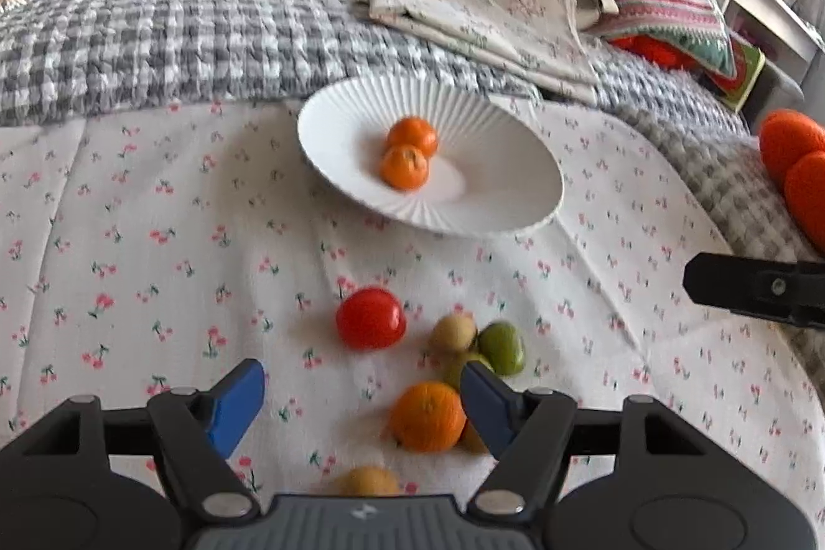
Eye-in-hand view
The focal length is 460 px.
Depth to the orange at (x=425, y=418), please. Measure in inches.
The depth is 8.5 inches.
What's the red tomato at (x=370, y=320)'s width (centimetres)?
About 3.7 centimetres.
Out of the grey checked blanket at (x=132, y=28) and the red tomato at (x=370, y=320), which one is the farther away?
The grey checked blanket is further away.
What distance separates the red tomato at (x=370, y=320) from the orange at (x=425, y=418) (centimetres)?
6.3 centimetres
